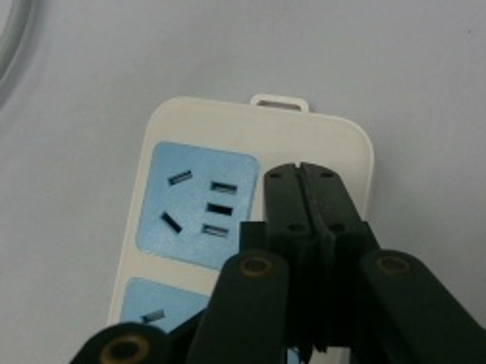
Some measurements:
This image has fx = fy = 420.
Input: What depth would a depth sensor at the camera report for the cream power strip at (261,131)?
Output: 12.2 cm
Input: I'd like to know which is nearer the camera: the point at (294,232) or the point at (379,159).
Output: The point at (294,232)
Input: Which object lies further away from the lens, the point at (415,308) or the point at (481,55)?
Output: The point at (481,55)
